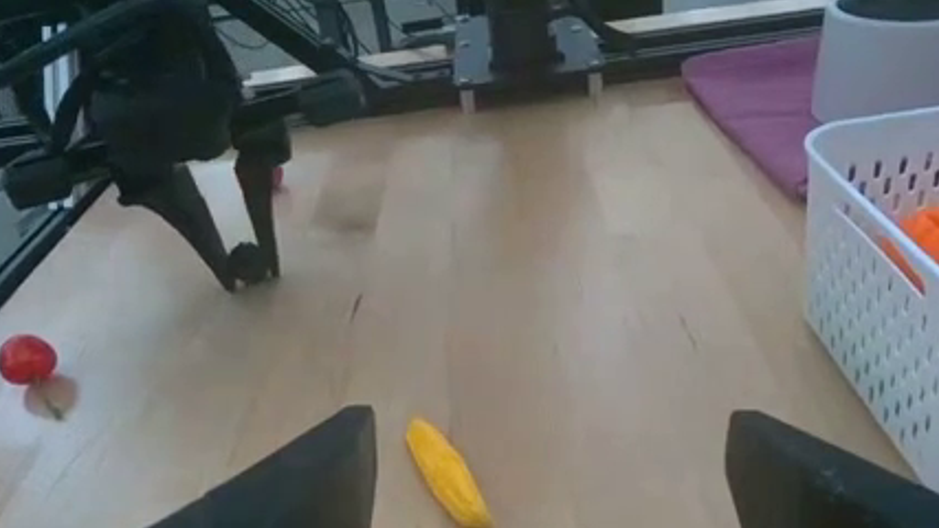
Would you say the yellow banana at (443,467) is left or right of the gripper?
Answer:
The answer is left.
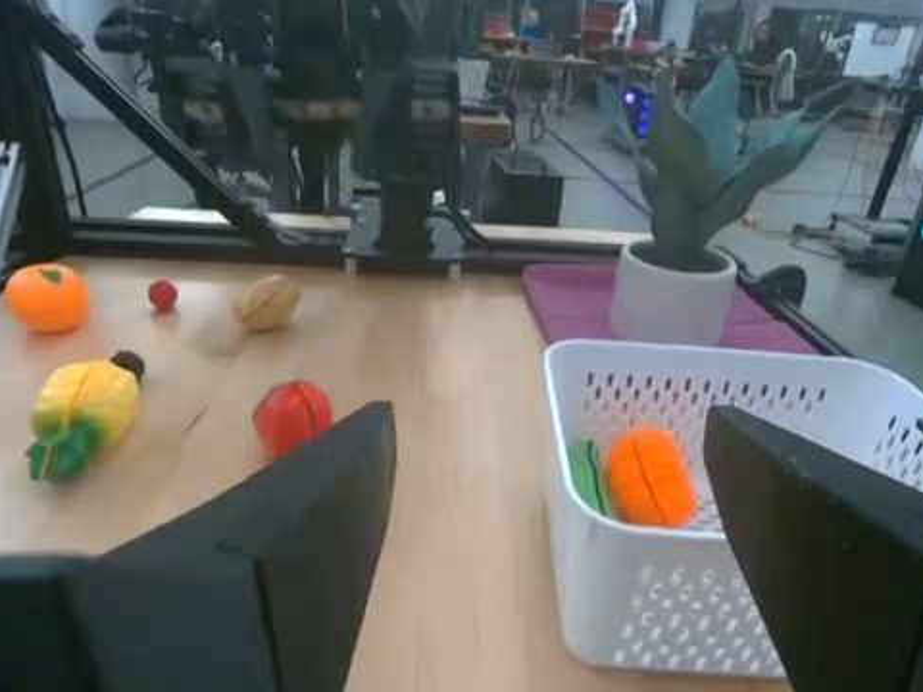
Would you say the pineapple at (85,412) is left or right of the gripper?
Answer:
The answer is left.
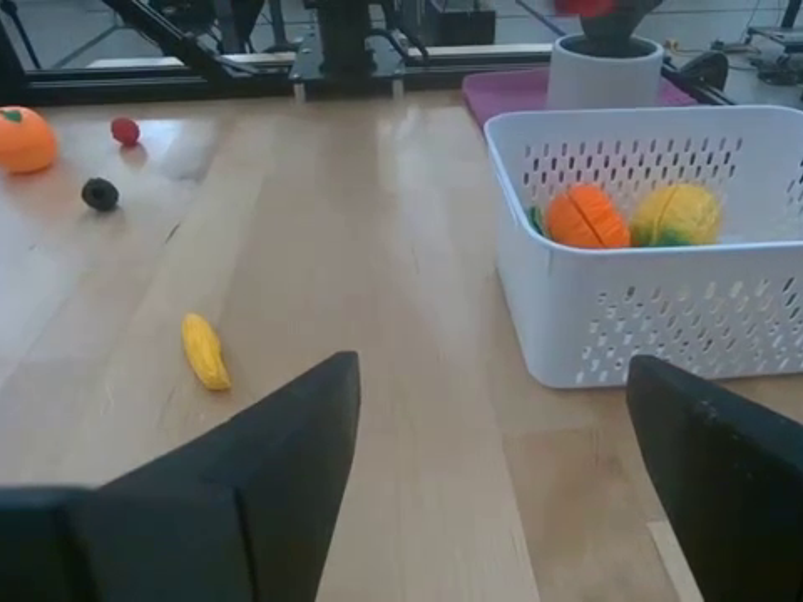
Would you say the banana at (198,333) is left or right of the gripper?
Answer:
The answer is left.
